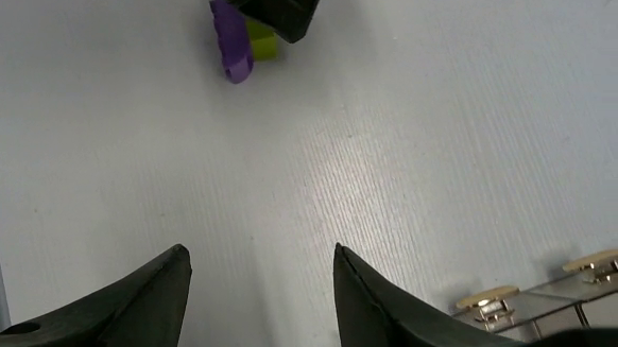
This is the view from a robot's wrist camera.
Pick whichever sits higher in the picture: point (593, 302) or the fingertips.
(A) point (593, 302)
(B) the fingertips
(B)
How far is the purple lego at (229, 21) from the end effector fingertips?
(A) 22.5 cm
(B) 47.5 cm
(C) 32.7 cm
(A)
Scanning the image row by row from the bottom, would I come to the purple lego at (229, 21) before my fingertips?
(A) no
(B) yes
(A)
